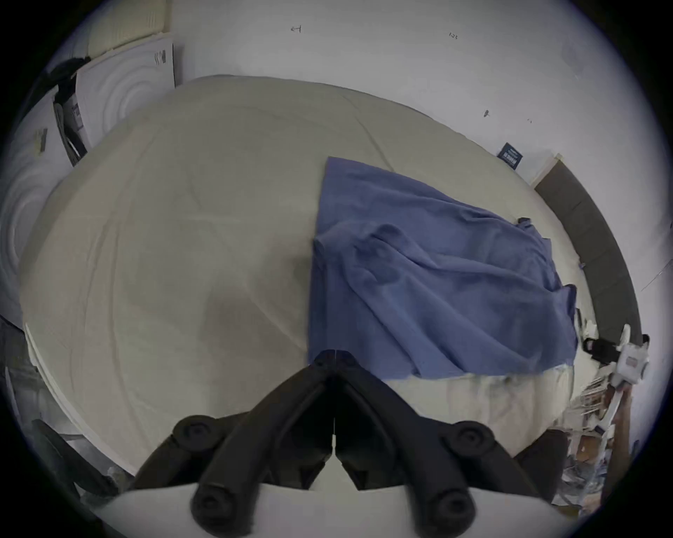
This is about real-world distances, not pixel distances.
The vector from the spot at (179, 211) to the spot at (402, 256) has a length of 24.4 centimeters.
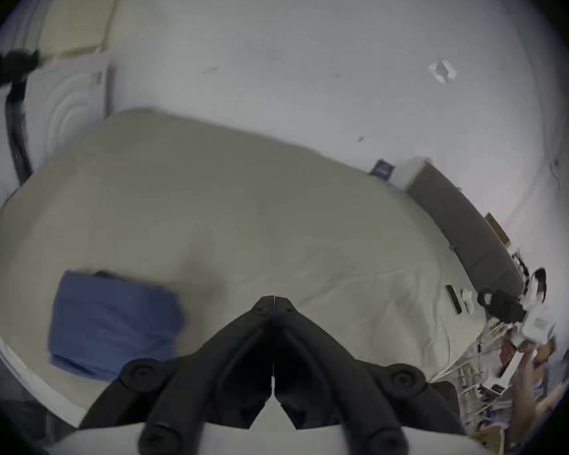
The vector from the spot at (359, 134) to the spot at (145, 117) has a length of 121.5 centimeters.
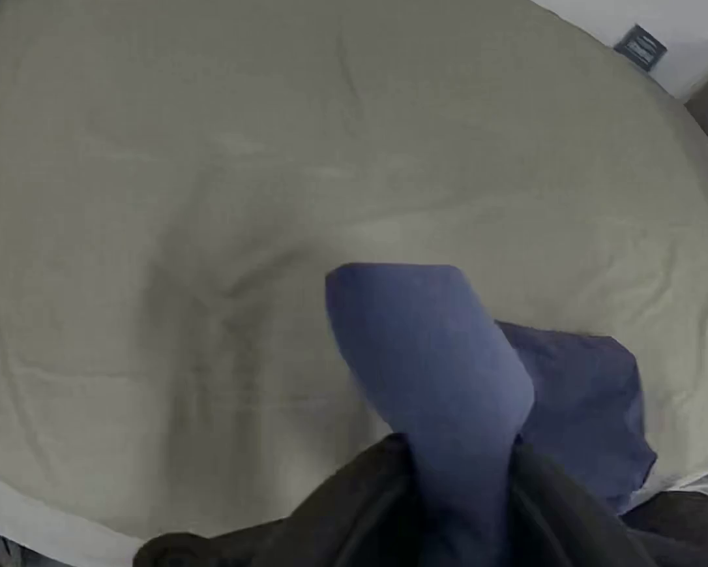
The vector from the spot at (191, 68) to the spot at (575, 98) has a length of 60.7 centimeters.
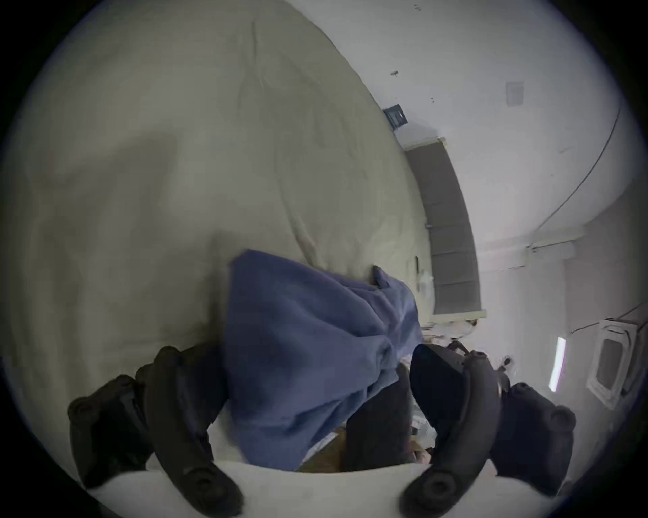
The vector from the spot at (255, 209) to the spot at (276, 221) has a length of 2.0 centimeters.
